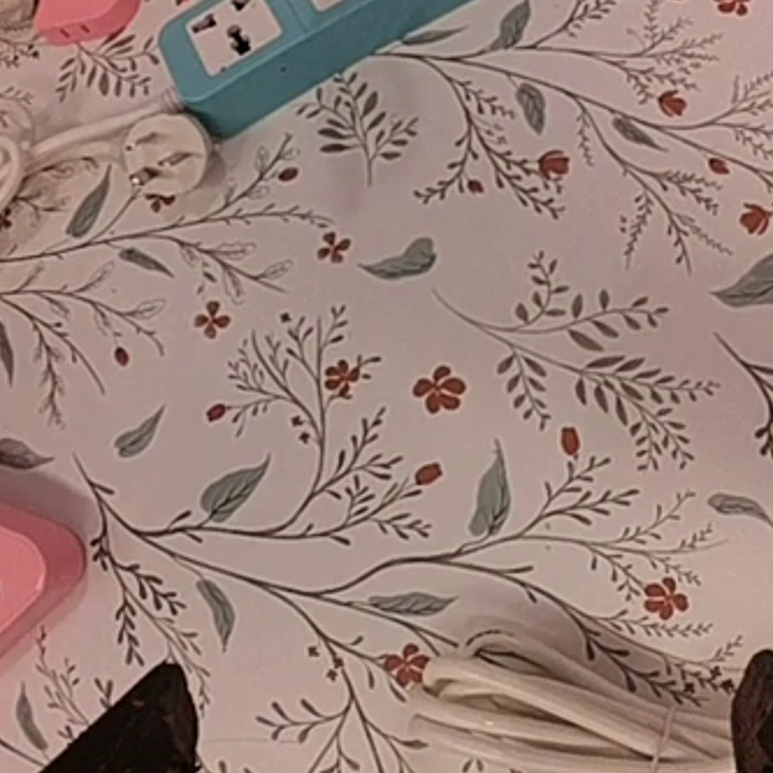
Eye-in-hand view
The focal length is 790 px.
If the power strip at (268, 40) were slid sideways to the nearer side edge of the photo, which edge would it reach, left or right?
Answer:
Left
In the camera image, which side of the white plug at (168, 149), right or left, is the one farther from the gripper?
Answer:
Left
I want to add a text label beside the white plug on its side facing the gripper. Should it go to the right or left of the white plug?
Answer:
Right
Moving sideways at a steady speed, the power strip would exit the picture slowest by heading which way, right or left?
Answer:
Right
